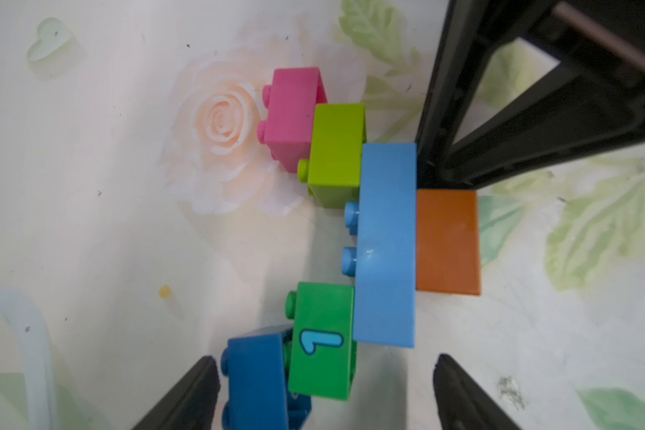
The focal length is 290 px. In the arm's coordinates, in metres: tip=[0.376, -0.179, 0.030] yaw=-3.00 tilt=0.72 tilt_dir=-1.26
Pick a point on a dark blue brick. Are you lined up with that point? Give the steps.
Dark blue brick: at (258, 397)
Spot straight below the gripper: (329, 372)
Gap right in the image ≈ -0.023 m
Gap up in the image ≈ -0.008 m
Image right, in the arm's axes = (cos(yaw), sin(yaw)) = (cos(-3.00), sin(-3.00)) = (-0.990, -0.141)
Image up, in the arm's axes = (-sin(yaw), cos(yaw)) = (0.141, -0.990)
Move = gap right × image right + gap up × image up = -0.023 × (-0.990, -0.141) + (-0.008) × (0.141, -0.990) = (0.022, 0.011) m
New position = tip + move = (0.376, -0.179) + (0.022, 0.011) = (0.398, -0.168) m
Length of the move = √(0.022² + 0.011²) = 0.025 m
Lined up (within 0.02 m)? 0.025 ≥ 0.02, so no
